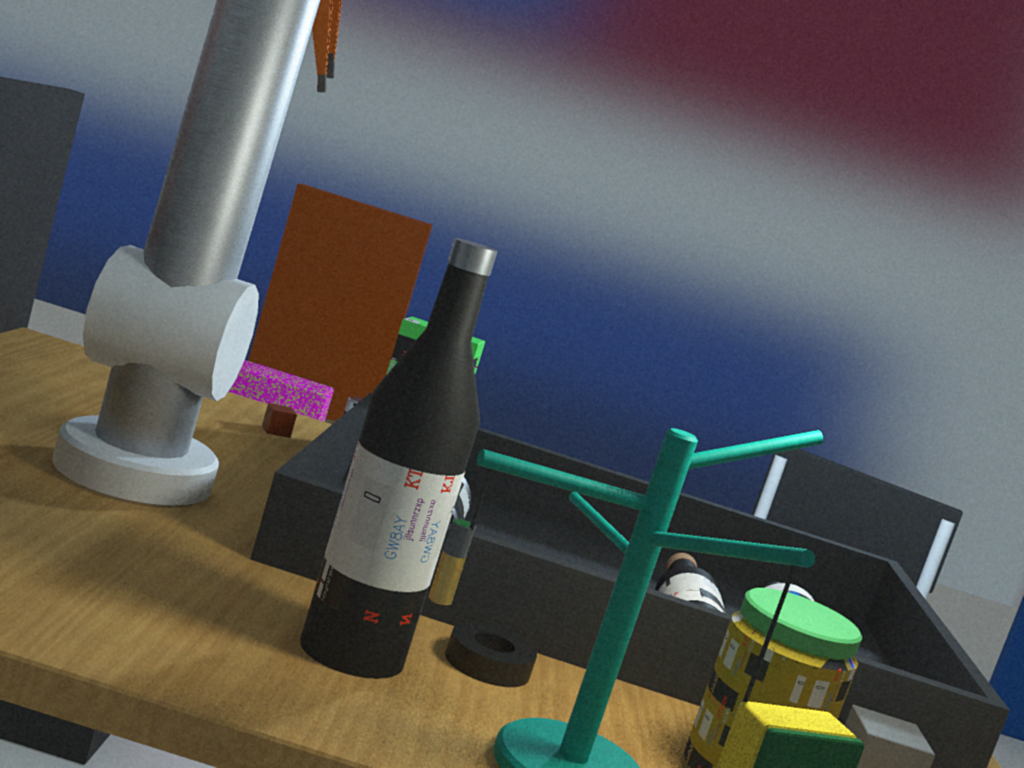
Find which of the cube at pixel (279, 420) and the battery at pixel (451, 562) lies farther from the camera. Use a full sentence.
Seen from the camera, of the cube at pixel (279, 420) and the battery at pixel (451, 562) the further one is the cube.

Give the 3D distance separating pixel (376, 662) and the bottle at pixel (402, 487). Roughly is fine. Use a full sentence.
The distance separating pixel (376, 662) and the bottle at pixel (402, 487) is roughly 5 in.

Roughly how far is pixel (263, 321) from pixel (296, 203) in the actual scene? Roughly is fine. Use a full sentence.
The distance from pixel (263, 321) to pixel (296, 203) is 17 in.

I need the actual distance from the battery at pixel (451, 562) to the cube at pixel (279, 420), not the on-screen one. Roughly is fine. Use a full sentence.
The segment joining the battery at pixel (451, 562) and the cube at pixel (279, 420) has a length of 27 in.

